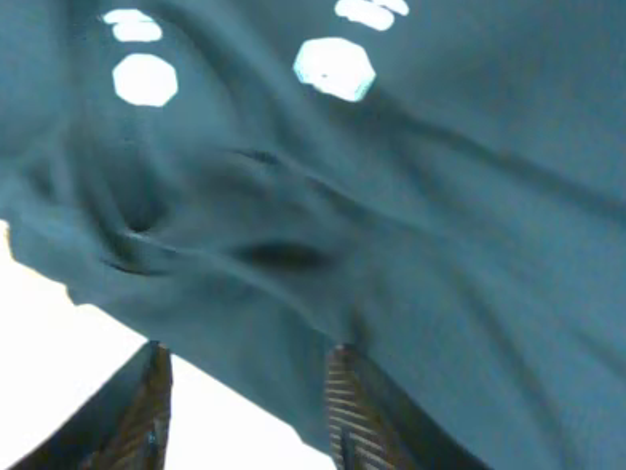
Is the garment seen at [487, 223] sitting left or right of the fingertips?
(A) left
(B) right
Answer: B
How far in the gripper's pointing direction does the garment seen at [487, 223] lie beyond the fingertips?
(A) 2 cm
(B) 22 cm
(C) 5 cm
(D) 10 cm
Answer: D
